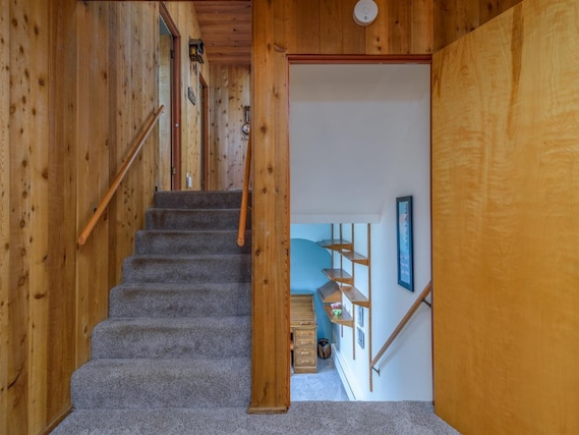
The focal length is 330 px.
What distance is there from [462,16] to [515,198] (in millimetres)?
990

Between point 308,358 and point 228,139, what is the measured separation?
3.87m

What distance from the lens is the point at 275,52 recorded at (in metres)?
1.74

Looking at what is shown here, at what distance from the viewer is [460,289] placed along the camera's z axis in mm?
1603

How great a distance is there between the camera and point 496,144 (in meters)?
1.42

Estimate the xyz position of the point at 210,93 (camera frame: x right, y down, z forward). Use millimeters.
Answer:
(-1348, -2111, 5651)

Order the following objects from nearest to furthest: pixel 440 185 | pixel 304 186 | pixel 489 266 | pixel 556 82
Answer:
pixel 556 82, pixel 489 266, pixel 440 185, pixel 304 186

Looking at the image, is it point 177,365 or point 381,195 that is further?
point 381,195

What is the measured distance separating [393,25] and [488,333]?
157 cm

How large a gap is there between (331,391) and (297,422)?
11.7ft

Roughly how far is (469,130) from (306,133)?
1.22 meters

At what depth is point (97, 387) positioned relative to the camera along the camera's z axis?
5.88 ft

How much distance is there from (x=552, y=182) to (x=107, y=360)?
2.40m

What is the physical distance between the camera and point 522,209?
132 cm

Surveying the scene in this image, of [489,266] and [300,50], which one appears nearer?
[489,266]

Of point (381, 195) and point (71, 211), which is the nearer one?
point (71, 211)

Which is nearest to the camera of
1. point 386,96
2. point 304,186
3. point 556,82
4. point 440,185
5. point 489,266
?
point 556,82

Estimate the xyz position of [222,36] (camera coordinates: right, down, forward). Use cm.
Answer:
(-101, -273, 501)

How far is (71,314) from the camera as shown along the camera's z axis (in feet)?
6.00

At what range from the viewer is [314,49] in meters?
1.73

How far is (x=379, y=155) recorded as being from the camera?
2676 mm

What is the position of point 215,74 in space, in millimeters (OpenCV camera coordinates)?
(-1273, -2444, 5701)

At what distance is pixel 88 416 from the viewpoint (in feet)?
5.73
